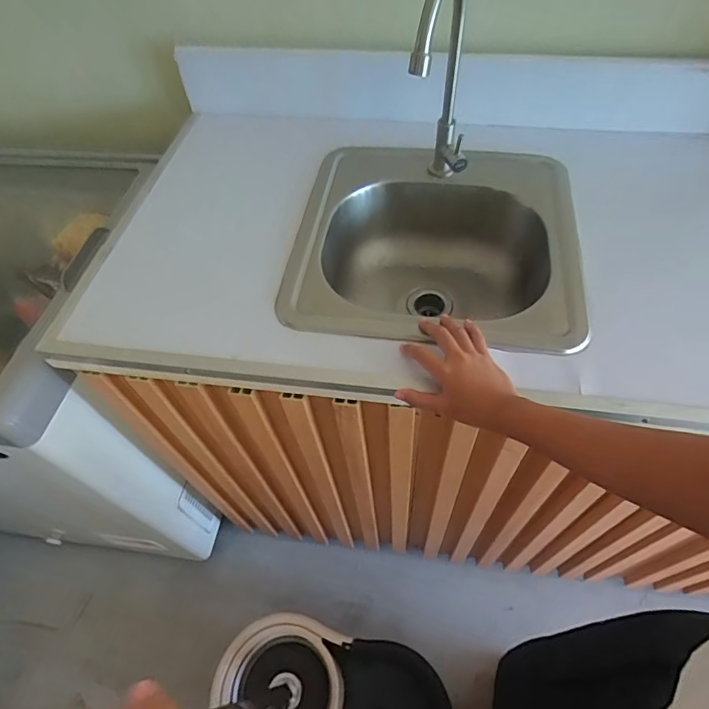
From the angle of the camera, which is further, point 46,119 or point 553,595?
point 553,595

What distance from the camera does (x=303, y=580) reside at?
48.25 inches

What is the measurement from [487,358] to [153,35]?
84.5 centimetres

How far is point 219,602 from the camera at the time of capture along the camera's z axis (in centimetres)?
122.6

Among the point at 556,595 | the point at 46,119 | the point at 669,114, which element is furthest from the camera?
the point at 556,595

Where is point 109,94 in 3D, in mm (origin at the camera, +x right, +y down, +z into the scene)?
(-515, -547, 988)

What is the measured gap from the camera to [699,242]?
928mm

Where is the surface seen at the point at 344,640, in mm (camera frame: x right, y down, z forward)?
(-20, 579, 988)

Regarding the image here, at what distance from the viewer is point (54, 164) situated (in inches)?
34.91

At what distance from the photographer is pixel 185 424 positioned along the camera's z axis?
0.70m

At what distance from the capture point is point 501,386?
478mm

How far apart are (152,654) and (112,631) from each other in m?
0.11

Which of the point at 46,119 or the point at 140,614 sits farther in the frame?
the point at 140,614

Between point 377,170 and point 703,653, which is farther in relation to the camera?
point 377,170

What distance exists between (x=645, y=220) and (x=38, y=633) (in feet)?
5.42

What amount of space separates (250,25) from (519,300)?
25.09 inches

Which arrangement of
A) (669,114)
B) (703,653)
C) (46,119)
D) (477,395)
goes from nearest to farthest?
(703,653) < (477,395) < (669,114) < (46,119)

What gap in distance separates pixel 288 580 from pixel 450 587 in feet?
1.35

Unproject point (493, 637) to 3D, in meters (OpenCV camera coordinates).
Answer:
(0.331, 0.670, 1.143)

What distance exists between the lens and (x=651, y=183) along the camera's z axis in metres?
0.84

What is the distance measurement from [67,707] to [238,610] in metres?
0.39

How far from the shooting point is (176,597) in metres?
1.23

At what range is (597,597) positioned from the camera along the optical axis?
1170mm
